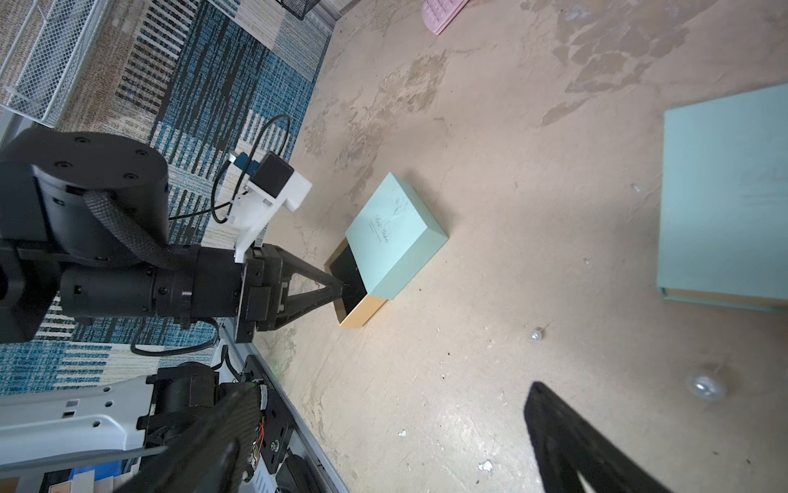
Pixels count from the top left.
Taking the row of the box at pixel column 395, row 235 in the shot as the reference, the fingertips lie below it.
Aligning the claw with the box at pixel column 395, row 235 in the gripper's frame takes 4 millimetres right and 31 millimetres down.
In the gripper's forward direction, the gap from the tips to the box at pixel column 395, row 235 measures 197 millimetres.
